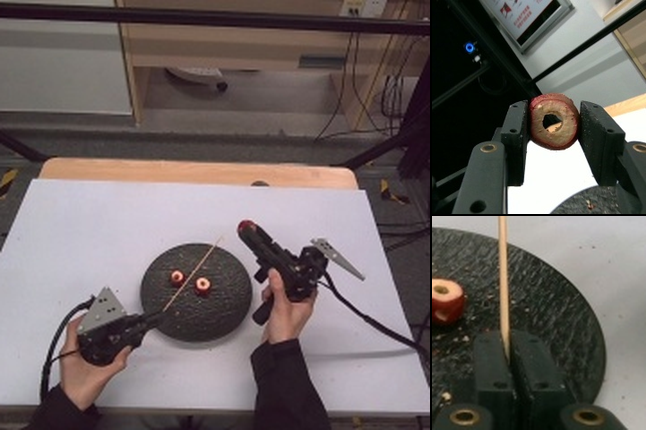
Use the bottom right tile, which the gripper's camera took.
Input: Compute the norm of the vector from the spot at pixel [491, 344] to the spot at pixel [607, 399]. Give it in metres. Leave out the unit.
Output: 0.140
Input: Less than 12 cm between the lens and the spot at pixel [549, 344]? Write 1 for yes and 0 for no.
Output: 0
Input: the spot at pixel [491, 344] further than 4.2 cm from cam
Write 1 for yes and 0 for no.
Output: 1
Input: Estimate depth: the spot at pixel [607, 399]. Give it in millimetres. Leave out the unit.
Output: 221
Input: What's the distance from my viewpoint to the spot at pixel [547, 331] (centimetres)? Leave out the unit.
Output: 23.3
